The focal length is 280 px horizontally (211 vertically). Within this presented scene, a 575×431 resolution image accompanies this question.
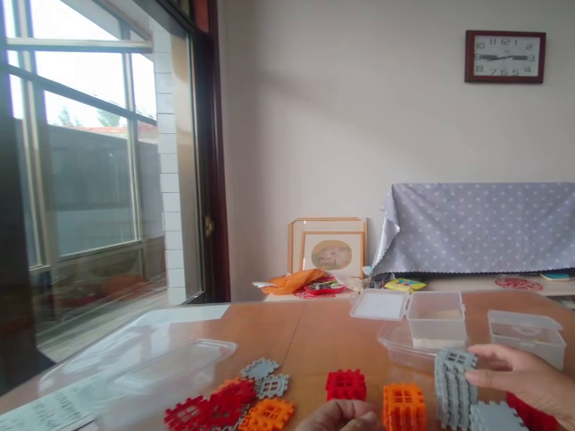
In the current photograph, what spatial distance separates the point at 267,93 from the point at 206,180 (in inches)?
33.16

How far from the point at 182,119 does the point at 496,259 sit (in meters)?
1.999

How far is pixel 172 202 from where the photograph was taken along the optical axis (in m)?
1.812

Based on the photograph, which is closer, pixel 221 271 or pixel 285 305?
pixel 285 305

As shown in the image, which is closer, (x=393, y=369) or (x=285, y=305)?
(x=393, y=369)

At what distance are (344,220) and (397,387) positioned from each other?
146.3cm

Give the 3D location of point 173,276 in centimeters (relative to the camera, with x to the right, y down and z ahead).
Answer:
(-59.6, 45.4, 190.5)

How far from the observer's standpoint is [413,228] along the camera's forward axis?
1473 mm

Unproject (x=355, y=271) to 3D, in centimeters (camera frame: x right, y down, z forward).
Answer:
(42.1, 45.6, 168.8)

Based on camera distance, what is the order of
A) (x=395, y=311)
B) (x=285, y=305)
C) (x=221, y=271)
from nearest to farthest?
(x=395, y=311) → (x=285, y=305) → (x=221, y=271)

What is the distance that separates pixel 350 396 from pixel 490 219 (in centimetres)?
148.6

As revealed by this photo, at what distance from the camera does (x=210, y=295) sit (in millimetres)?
1873

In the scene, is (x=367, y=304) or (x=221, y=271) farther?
(x=221, y=271)

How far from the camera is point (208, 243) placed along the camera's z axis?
5.723ft

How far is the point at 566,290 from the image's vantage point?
4.197 feet

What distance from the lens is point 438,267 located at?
1.479 meters

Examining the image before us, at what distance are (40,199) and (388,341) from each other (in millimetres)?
3292

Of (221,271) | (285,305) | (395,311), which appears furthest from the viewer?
(221,271)

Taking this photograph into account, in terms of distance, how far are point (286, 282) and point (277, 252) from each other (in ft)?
1.210

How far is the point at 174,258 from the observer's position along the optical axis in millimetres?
1903

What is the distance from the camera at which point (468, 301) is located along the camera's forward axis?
0.587 m

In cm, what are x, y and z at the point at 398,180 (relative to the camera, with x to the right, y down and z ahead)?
(79.9, -34.1, 189.2)

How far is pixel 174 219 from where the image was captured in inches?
72.75
